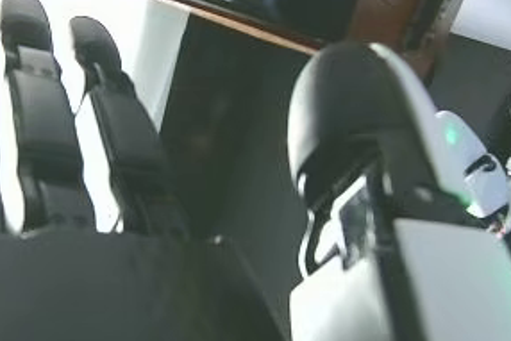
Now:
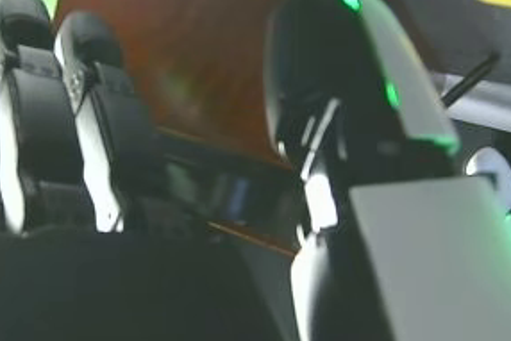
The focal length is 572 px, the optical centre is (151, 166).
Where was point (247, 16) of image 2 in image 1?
out of view
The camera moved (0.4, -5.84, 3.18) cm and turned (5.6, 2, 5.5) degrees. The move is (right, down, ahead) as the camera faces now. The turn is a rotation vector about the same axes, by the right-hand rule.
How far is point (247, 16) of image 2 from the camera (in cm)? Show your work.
Same point in image 1: out of view, so can't triangulate
Depth by eye ≈ 19.6 cm
